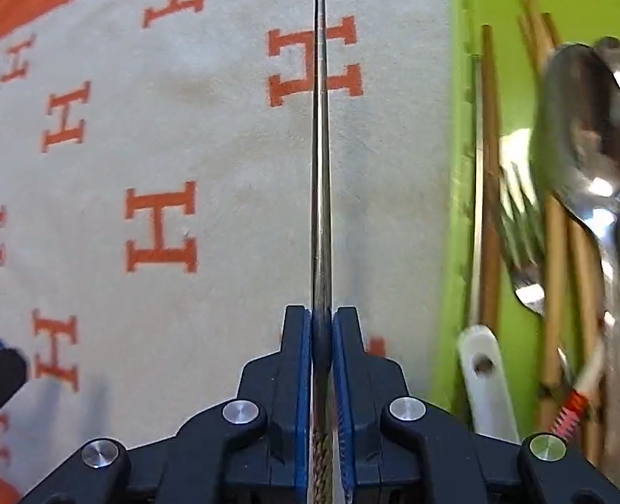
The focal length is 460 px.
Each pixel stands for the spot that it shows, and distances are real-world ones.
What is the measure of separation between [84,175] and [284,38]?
144mm

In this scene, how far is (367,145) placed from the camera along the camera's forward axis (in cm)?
19.0

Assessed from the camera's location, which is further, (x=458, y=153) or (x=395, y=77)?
(x=395, y=77)

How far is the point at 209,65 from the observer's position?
224mm

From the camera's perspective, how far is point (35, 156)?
0.883 ft

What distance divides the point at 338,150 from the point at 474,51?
0.246ft

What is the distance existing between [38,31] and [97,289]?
0.774 feet

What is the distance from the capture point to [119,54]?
251mm

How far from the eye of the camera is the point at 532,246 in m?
0.158

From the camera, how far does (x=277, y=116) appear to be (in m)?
0.206

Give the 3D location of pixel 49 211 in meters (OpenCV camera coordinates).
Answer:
(-0.167, -0.023, 0.256)

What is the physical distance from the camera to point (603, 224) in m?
0.135

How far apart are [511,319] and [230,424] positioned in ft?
0.412

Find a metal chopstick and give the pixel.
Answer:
[321, 149]

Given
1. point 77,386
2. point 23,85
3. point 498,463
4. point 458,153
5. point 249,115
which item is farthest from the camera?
point 23,85

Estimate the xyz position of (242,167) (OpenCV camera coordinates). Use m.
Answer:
(-0.032, -0.039, 0.210)

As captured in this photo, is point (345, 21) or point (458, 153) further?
point (345, 21)

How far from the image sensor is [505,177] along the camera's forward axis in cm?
16.5
